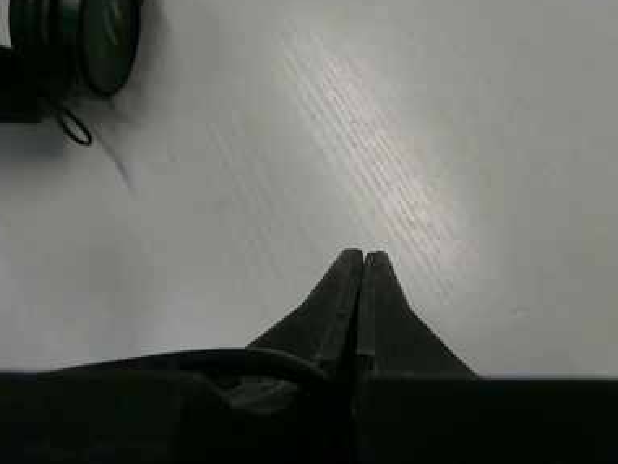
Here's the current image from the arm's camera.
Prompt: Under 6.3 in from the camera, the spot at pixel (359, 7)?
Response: nope

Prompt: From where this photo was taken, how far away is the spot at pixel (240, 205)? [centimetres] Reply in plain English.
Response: The distance between the lens and the spot at pixel (240, 205) is 31.1 cm.

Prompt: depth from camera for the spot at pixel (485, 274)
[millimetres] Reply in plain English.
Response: Seen from the camera, the spot at pixel (485, 274) lies at a depth of 279 mm.

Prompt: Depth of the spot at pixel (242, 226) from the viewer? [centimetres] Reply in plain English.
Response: The distance from the camera to the spot at pixel (242, 226) is 30.9 cm.

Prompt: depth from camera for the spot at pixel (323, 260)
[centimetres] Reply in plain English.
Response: The spot at pixel (323, 260) is at a depth of 29.7 cm.

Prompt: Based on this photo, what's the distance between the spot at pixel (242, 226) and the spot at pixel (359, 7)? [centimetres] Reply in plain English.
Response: A straight line from the spot at pixel (242, 226) to the spot at pixel (359, 7) would be 12.3 cm long.

